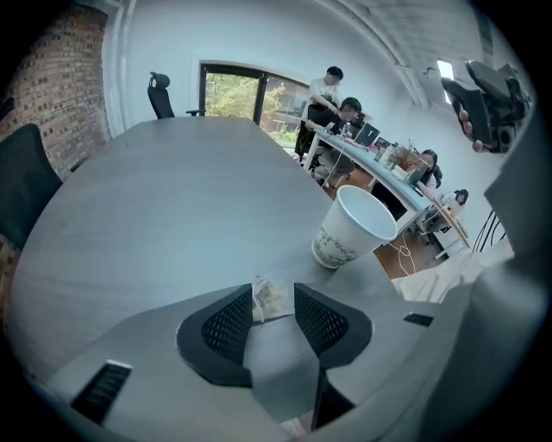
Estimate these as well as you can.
Query: camera to the grey table @ column 172, row 199 distance pls
Result: It's roughly 17.4 cm from the lens.
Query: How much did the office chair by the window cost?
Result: The photo doesn't show what the chair cost, so I can't tell.
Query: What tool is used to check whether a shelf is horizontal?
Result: A spirit level
Query: Does the spot at pixel column 179, row 118 appear closer to the camera than the white paper cup @ column 354, row 227 in this picture? Return a boolean.
Result: false
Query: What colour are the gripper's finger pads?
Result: Black
Query: Which of the spot at pixel column 172, row 302 or the spot at pixel column 225, row 134 is the shorter distance from the camera?
Result: Looks like the spot at pixel column 172, row 302.
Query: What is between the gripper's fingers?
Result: A small clear packet
